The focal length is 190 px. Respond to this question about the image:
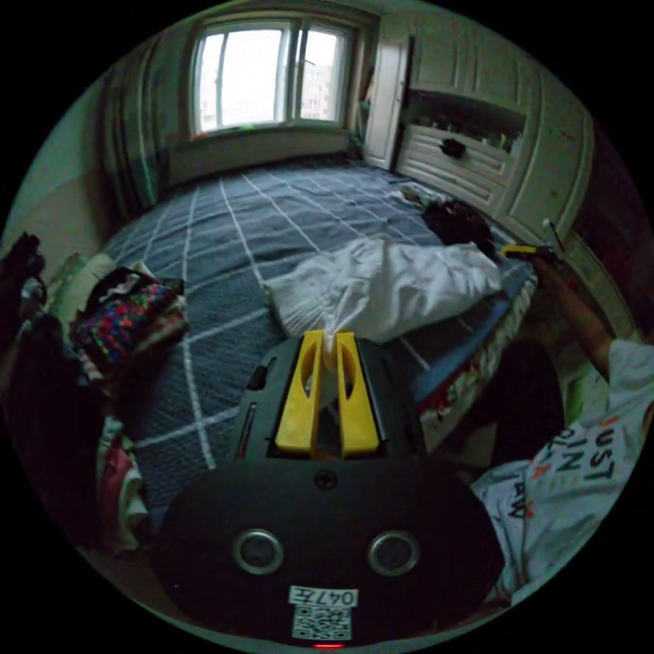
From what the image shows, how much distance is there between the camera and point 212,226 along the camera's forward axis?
61.3 cm

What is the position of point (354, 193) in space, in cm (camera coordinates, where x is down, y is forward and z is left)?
(-82.7, 96.5, -15.1)

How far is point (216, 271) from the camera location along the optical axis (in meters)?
0.448

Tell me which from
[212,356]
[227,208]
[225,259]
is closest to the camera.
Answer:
[212,356]

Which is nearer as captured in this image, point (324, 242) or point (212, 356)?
point (212, 356)

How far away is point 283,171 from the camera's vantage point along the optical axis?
4.128 feet

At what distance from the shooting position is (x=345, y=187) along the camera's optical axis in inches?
40.87

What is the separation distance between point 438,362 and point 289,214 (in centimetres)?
74.6

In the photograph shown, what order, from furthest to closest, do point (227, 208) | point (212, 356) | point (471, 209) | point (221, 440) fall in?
1. point (471, 209)
2. point (227, 208)
3. point (212, 356)
4. point (221, 440)

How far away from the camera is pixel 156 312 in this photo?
11.27 inches

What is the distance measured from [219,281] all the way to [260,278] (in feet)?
0.351

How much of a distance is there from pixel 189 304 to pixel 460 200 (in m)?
1.781

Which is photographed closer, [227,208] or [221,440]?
[221,440]

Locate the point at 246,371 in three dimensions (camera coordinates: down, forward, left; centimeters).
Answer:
(6.5, 30.0, 13.8)

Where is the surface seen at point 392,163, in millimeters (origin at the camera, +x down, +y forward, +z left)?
(-1571, 1326, -587)

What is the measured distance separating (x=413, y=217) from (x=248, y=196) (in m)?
0.879

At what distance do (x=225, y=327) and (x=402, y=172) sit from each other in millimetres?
1966

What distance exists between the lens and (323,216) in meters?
0.710

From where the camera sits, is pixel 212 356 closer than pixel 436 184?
Yes

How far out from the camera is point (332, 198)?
0.871 m

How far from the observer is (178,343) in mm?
316

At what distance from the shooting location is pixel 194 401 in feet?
0.847

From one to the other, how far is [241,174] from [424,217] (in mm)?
1483
